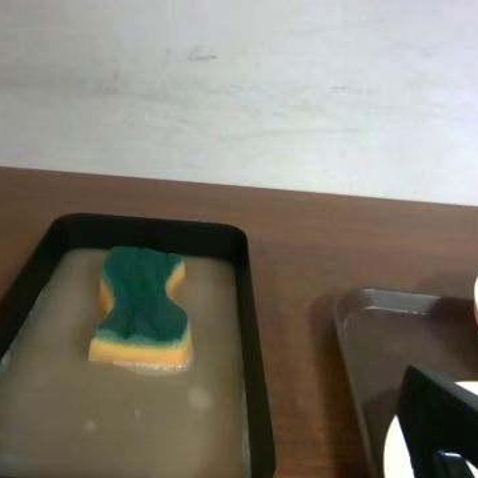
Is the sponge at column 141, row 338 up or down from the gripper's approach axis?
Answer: Move the gripper down.
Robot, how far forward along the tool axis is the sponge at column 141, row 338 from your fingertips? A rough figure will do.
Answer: The sponge at column 141, row 338 is 18 cm ahead.
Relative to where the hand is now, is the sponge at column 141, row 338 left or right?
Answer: Left.
